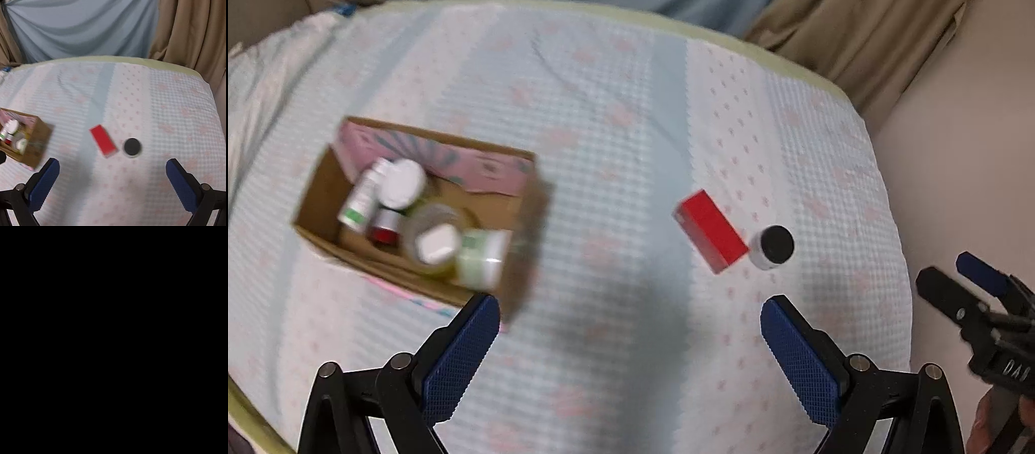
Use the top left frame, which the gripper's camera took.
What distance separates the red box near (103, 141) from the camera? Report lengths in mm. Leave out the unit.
371
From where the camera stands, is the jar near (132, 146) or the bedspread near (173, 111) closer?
jar
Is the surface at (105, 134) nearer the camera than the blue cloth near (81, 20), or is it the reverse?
surface at (105, 134)
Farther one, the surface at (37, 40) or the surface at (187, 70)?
surface at (37, 40)
